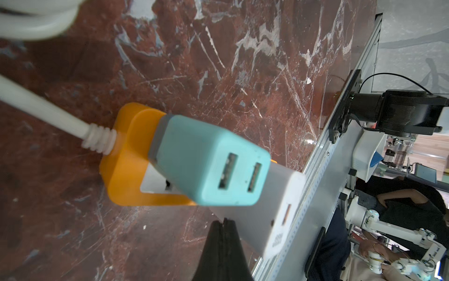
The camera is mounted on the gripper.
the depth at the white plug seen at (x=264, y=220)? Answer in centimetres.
8.6
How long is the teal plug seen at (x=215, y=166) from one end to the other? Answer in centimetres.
5.6
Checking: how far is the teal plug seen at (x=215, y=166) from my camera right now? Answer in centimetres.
5.1
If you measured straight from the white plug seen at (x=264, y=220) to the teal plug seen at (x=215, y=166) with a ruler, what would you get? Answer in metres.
0.055
